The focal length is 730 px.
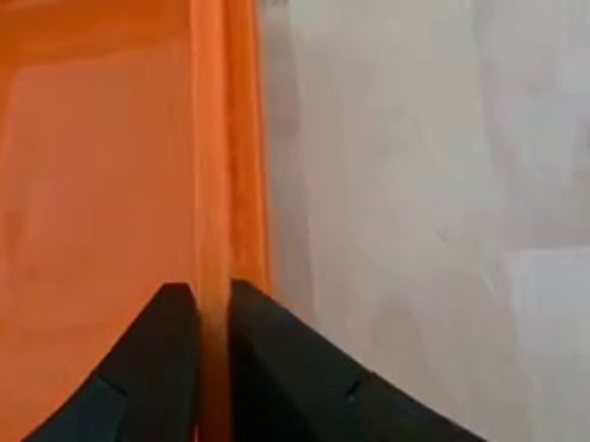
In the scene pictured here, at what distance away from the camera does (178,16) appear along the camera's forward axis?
182 mm

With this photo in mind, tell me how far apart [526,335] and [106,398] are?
142 millimetres

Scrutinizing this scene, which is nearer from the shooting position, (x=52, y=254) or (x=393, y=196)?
(x=52, y=254)

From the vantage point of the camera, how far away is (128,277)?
17.2cm

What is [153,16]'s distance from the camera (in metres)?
0.18

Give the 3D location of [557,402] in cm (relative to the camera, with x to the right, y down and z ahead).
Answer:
(5.9, 4.2, 18.6)

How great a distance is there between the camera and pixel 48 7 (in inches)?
7.38

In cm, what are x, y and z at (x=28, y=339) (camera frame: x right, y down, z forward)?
(-6.6, 3.0, 17.3)

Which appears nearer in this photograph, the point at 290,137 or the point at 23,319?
the point at 23,319

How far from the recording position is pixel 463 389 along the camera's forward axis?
19.0 cm

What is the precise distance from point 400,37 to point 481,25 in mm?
20

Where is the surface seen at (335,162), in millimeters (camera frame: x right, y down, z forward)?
(10, -16, 203)

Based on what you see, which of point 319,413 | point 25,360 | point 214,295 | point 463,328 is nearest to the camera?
point 319,413

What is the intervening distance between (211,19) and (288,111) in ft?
0.33

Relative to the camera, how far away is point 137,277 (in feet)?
0.56

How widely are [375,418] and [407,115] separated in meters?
0.14

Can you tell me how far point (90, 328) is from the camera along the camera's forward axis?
17.1 cm

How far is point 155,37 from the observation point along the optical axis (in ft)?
0.60

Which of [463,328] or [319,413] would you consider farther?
[463,328]

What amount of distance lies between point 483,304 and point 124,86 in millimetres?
104

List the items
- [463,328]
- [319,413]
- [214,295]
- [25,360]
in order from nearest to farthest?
[319,413] < [214,295] < [25,360] < [463,328]

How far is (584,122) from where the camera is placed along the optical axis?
194 mm

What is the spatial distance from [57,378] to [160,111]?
0.07 meters
